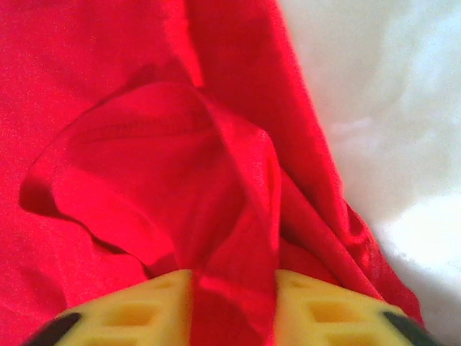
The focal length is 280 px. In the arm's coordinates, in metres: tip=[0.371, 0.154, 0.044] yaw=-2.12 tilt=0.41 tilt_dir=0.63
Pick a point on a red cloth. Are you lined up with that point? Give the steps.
Red cloth: at (163, 114)
Spot straight below the gripper: (248, 257)
Offset right in the picture ≈ -0.043 m
Offset up in the picture ≈ 0.051 m
Picture right, in the arm's axes = (cos(yaw), sin(yaw)) = (cos(-2.12), sin(-2.12)) = (-0.522, -0.853)
Picture up, in the arm's axes = (-sin(yaw), cos(yaw)) = (0.853, -0.522)
Move = offset right × picture right + offset up × picture up = -0.043 × (-0.522, -0.853) + 0.051 × (0.853, -0.522) = (0.066, 0.010) m
Goal = tip + move = (0.371, 0.154) + (0.066, 0.010) = (0.437, 0.164) m
Distance to move = √(0.066² + 0.010²) = 0.067 m
Lined up (within 0.02 m)? 0.067 ≥ 0.02, so no
